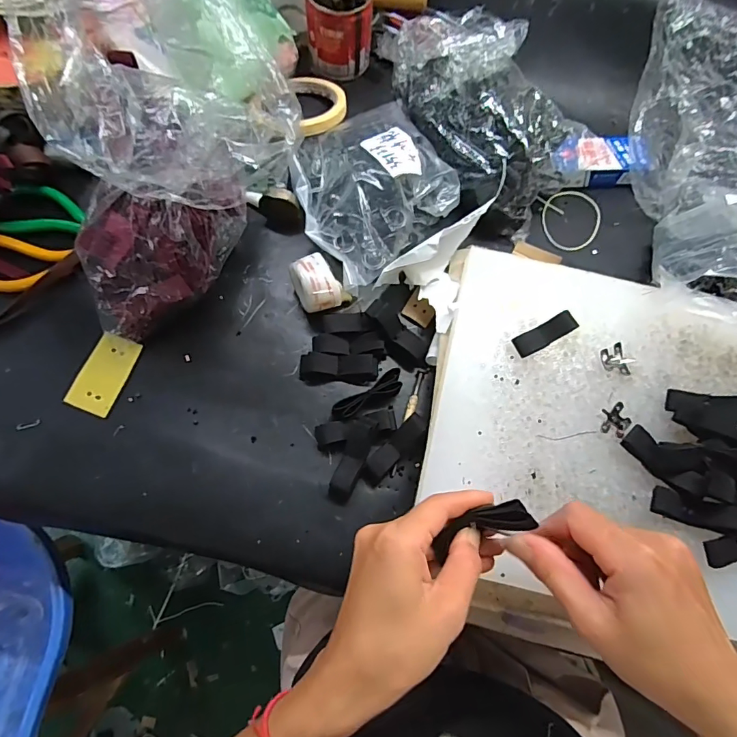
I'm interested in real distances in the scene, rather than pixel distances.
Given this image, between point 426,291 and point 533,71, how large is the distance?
312 millimetres

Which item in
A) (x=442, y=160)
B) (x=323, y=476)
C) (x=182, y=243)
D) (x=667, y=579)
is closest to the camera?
(x=667, y=579)

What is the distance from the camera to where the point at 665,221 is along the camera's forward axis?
45.1cm

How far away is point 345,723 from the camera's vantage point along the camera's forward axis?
0.200 m

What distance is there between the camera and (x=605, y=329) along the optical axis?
1.204 ft

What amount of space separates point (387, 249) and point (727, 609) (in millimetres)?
477

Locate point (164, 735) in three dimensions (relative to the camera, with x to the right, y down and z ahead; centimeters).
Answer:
(-41.2, 74.4, 85.4)

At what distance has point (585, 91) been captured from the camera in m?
0.508

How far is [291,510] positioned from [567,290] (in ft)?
0.968

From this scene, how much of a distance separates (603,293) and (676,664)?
0.280 m

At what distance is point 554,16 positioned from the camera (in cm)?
48.4

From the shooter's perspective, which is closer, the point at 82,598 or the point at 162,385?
the point at 162,385

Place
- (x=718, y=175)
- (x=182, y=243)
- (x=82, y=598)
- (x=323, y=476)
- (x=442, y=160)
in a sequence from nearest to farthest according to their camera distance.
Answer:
(x=182, y=243), (x=323, y=476), (x=442, y=160), (x=718, y=175), (x=82, y=598)

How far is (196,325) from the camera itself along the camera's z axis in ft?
1.293

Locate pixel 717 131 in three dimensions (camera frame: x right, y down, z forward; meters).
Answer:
(0.365, -0.246, 0.478)

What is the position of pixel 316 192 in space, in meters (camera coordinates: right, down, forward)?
(-0.047, -0.158, 0.416)

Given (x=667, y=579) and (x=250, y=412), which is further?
(x=250, y=412)

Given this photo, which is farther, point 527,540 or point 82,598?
point 82,598

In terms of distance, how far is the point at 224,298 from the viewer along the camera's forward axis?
0.405m

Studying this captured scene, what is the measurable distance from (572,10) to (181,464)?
0.584 m

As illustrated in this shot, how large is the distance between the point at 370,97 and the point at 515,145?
0.573ft

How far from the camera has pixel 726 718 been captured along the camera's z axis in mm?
188

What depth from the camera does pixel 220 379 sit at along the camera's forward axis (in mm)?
381
